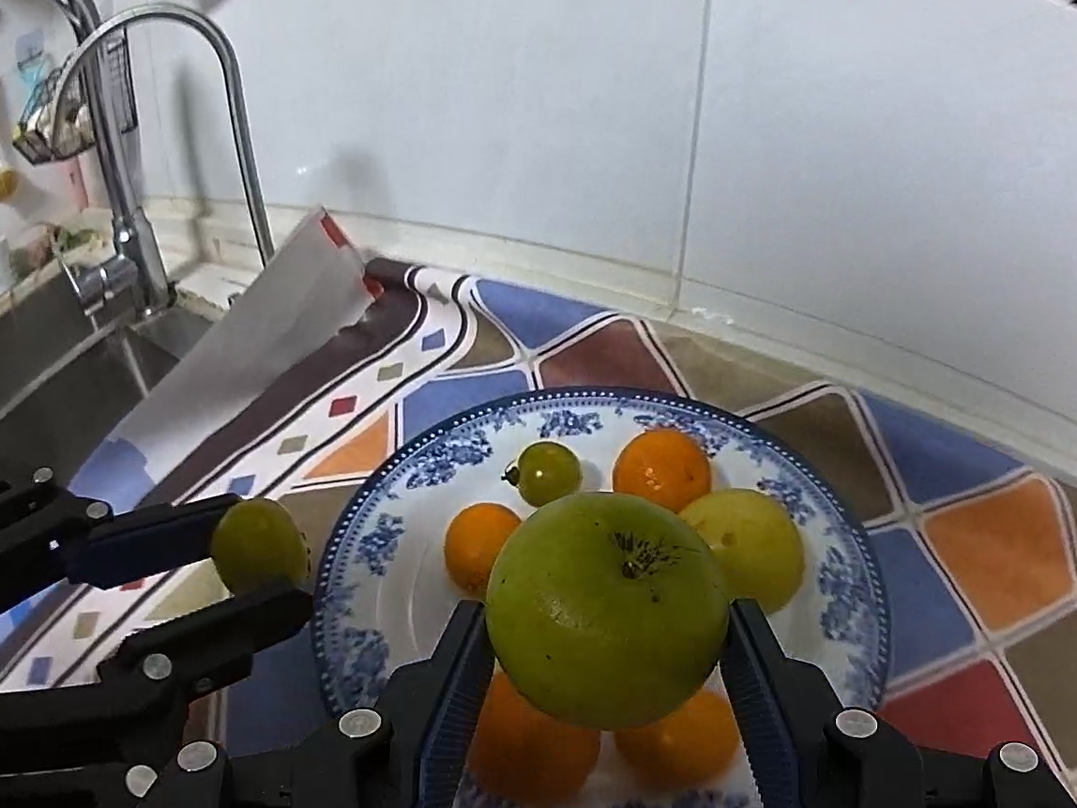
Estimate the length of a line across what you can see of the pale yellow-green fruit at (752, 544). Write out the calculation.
Physical size ≈ 4.5 cm
Endpoints: (719, 489), (788, 603)
Size in the image = √((788 − 719)² + (603 − 489)²) = 133 px
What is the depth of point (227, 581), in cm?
13.3
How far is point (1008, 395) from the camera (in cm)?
22.9
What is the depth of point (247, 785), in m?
0.06
